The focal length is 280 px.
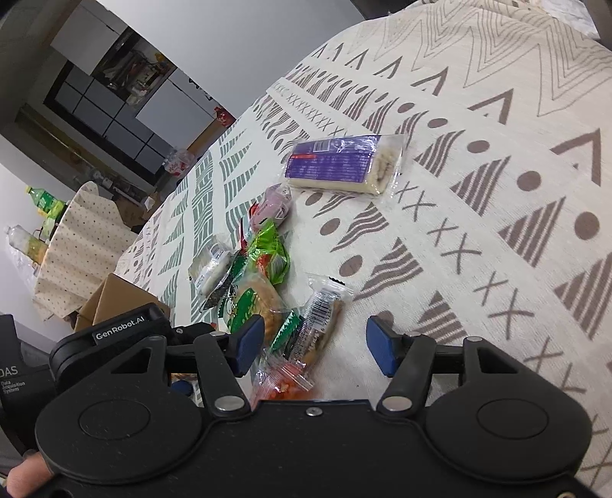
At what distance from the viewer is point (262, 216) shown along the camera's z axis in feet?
0.841

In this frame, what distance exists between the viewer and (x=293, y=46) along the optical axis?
3.911ft

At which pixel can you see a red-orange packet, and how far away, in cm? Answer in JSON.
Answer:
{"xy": [285, 381], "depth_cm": 14.9}

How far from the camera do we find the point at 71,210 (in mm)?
750

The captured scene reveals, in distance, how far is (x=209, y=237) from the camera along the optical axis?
1.173ft

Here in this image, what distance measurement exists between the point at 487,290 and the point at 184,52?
1.533 m

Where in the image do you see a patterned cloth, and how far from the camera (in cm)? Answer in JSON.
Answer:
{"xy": [497, 229], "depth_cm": 13.0}

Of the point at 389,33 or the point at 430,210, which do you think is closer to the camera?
the point at 430,210

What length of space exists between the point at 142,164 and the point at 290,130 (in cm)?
335.3

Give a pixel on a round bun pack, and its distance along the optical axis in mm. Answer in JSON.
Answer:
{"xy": [252, 302], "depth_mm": 193}

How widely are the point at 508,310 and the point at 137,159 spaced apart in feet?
11.989

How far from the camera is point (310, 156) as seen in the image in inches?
9.81

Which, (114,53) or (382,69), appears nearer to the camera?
(382,69)

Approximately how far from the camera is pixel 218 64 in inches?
45.19

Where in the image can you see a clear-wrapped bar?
[317,321]

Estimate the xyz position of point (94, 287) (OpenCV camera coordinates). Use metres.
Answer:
(-0.794, 0.131, 0.808)

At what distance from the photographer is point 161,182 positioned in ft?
9.357

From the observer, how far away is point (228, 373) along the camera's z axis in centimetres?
6.9

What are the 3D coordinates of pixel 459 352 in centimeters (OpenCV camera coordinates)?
(4.8, 3.3, 8.2)

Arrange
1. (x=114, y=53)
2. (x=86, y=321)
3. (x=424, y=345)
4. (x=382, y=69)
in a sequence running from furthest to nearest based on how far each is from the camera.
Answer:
1. (x=114, y=53)
2. (x=86, y=321)
3. (x=382, y=69)
4. (x=424, y=345)

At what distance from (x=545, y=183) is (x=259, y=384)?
0.662ft

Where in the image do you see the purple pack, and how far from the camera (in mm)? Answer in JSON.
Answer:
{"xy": [340, 161], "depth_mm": 220}
